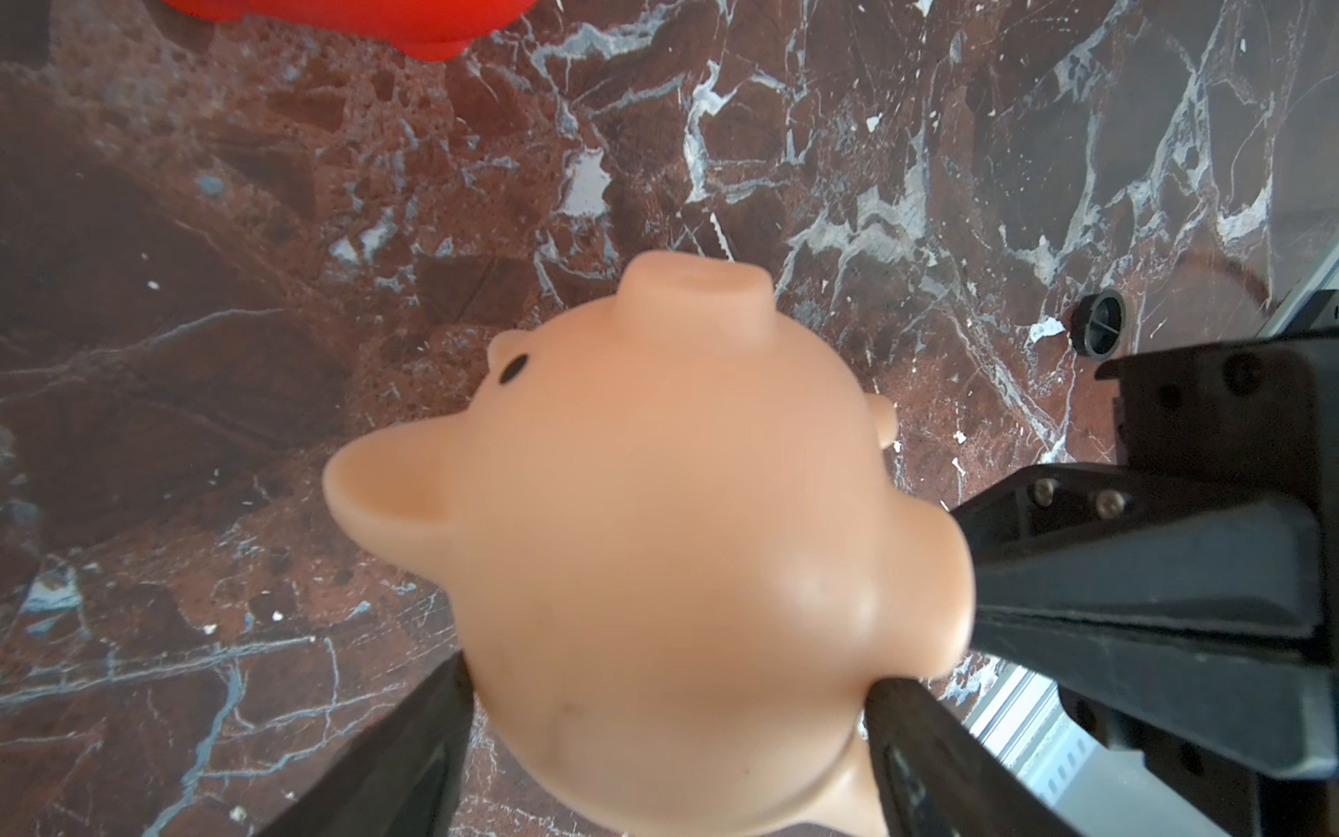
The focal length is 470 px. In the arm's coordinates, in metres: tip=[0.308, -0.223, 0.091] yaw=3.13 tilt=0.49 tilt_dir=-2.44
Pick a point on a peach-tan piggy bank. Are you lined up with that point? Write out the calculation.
Peach-tan piggy bank: at (662, 527)
Going straight down, the gripper lands at: (666, 681)
Gap right in the picture ≈ -0.007 m
Gap up in the picture ≈ 0.038 m
Picture right, in the arm's axes = (cos(yaw), sin(yaw)) = (cos(3.13), sin(3.13)) = (-1.000, 0.012)
Picture up, in the arm's axes = (-sin(yaw), cos(yaw)) = (-0.012, -1.000)
Move = gap right × picture right + gap up × picture up = -0.007 × (-1.000, 0.012) + 0.038 × (-0.012, -1.000) = (0.007, -0.038) m
New position = tip + move = (0.308, -0.223) + (0.007, -0.038) = (0.315, -0.261) m
Distance to move = √(0.007² + (-0.038)²) = 0.039 m
Lined up (within 0.02 m)? 0.039 ≥ 0.02, so no
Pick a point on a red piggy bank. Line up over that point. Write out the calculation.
Red piggy bank: at (429, 30)
Going straight down, the gripper lands at: (666, 681)
Gap right in the picture ≈ -0.037 m
Gap up in the picture ≈ 0.126 m
Picture right, in the arm's axes = (cos(yaw), sin(yaw)) = (cos(3.13), sin(3.13)) = (-1.000, 0.012)
Picture up, in the arm's axes = (-sin(yaw), cos(yaw)) = (-0.012, -1.000)
Move = gap right × picture right + gap up × picture up = -0.037 × (-1.000, 0.012) + 0.126 × (-0.012, -1.000) = (0.035, -0.126) m
New position = tip + move = (0.308, -0.223) + (0.035, -0.126) = (0.343, -0.349) m
Distance to move = √(0.035² + (-0.126)²) = 0.131 m
Lined up before moving (within 0.02 m)? 0.131 ≥ 0.02, so no
